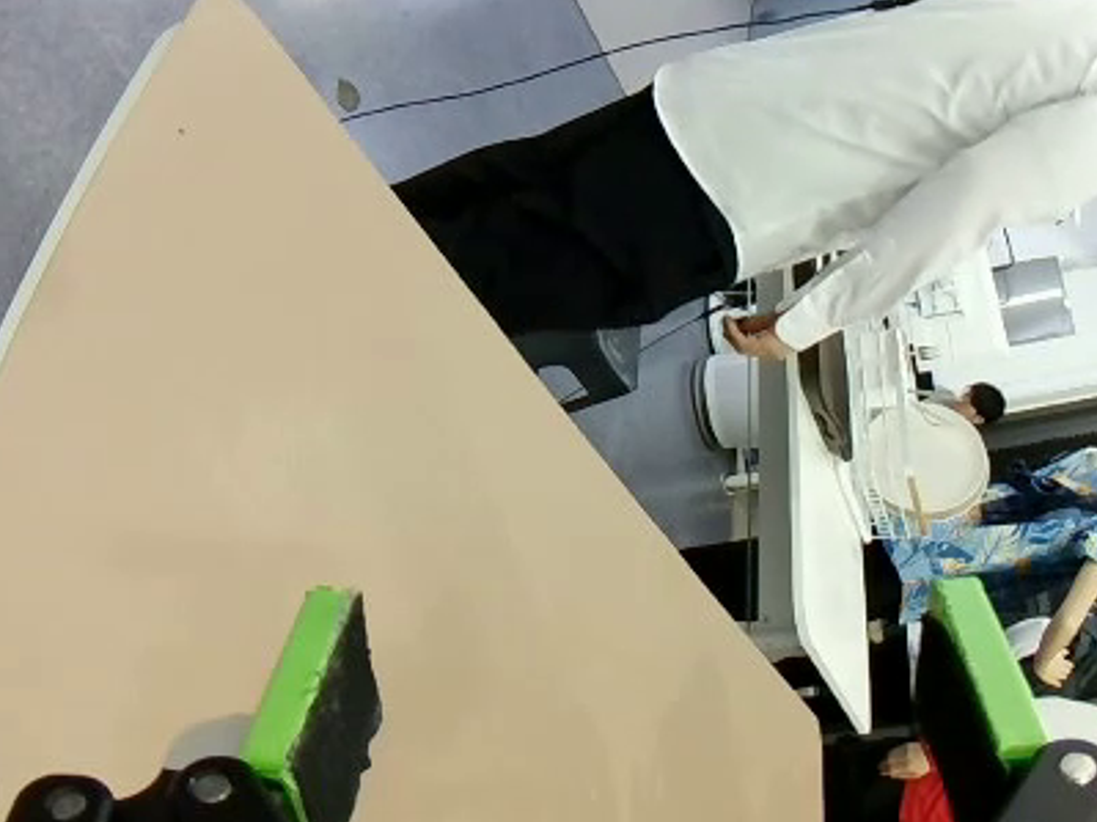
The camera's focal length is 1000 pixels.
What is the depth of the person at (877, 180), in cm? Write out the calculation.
True size ≈ 34.1 cm
Edges: (818, 22), (916, 285)
Size in the image = √((916 - 818)² + (285 - 22)²) = 281 px
Depth = focal length · true size / size in the image = 1000 · 34.1 / 281 = 121.4 cm
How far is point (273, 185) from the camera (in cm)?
41.1
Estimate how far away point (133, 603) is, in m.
0.29
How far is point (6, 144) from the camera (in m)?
1.12
